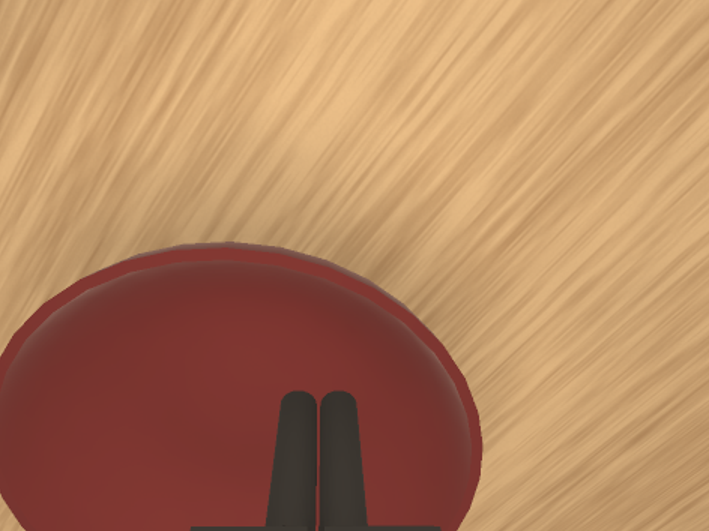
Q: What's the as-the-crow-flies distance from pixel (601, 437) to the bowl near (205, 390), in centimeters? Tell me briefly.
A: I'd say 14.1 centimeters.
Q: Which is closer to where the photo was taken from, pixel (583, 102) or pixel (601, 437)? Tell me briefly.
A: Pixel (583, 102) is closer to the camera.
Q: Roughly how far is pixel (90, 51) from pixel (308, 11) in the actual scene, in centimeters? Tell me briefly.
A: About 5.6 centimeters, straight-line.
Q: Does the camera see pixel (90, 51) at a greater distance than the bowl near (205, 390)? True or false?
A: false
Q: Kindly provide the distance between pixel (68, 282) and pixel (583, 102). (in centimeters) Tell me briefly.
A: It's about 15.7 centimeters.
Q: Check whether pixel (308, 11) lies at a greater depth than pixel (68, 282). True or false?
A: false
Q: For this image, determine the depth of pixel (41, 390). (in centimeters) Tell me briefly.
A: Around 14.5 centimeters.
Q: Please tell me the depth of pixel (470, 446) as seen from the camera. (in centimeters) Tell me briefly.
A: I'd estimate 14.4 centimeters.
